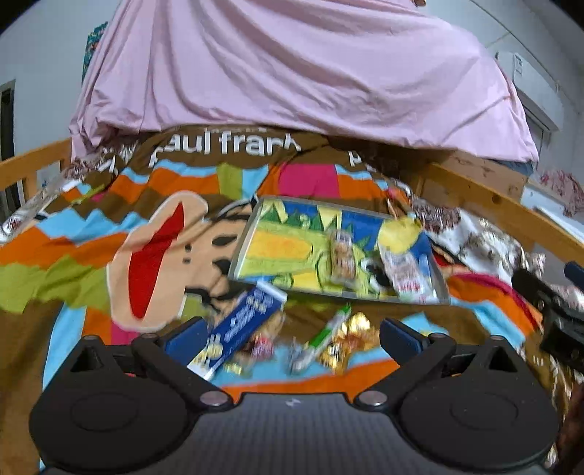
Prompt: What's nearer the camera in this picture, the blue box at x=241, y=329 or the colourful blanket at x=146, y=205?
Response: The blue box

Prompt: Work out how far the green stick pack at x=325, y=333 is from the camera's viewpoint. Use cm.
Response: About 32.6 centimetres

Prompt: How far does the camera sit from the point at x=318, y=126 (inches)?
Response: About 27.0 inches

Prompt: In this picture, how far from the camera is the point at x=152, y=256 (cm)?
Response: About 37.0 centimetres

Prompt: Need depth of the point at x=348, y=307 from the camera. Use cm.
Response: About 37.5 centimetres

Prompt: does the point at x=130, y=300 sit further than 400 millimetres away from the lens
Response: No

